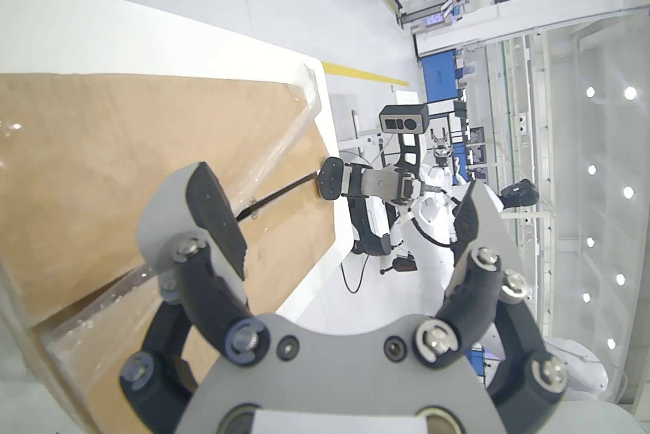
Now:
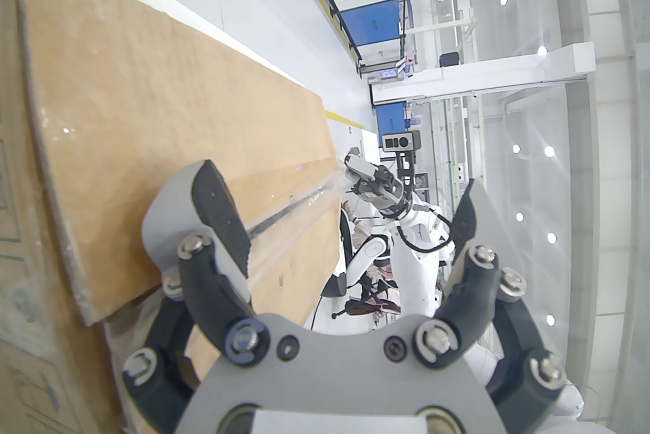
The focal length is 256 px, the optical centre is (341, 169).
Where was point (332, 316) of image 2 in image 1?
[381, 272]
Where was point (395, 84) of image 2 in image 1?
[442, 31]
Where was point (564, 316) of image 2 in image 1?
[636, 276]
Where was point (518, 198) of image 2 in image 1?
[591, 149]
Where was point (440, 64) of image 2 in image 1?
[495, 0]
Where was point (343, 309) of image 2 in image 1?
[390, 266]
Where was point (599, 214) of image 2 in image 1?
out of view
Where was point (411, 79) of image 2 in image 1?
[461, 22]
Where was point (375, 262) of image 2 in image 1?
hidden
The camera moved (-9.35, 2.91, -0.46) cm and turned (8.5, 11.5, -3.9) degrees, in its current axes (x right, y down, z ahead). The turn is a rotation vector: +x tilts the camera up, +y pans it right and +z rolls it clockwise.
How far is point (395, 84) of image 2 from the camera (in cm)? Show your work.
Same point in image 1: (442, 31)
Lens distortion: small
Corrected for the turn = (442, 31) rotated by (-8.5, -11.5, 3.9) degrees = (389, 87)
Disparity in x = 389 - 395 = -6 px, too small to triangulate
Estimated depth ~ 728.1 cm
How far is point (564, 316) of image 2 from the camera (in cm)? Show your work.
Same point in image 1: (636, 276)
Lens distortion: too large to triangulate
Estimated depth ~ 525.9 cm
